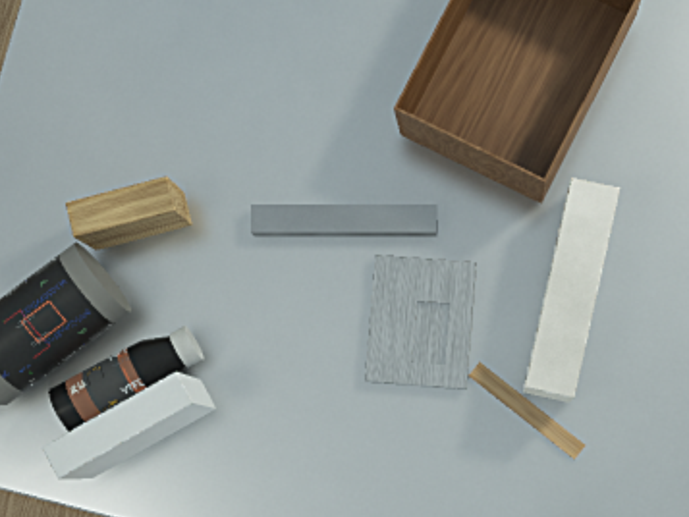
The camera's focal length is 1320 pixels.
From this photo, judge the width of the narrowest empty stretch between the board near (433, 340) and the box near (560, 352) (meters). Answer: 0.044 meters
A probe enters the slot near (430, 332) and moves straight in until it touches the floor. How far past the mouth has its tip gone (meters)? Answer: 0.005 meters
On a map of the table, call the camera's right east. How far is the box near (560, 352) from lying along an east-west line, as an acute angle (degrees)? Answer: 77 deg
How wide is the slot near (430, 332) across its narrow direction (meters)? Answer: 0.026 meters
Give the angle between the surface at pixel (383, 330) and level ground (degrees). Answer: 0 deg
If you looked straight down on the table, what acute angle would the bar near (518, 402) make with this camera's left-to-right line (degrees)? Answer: 39 deg
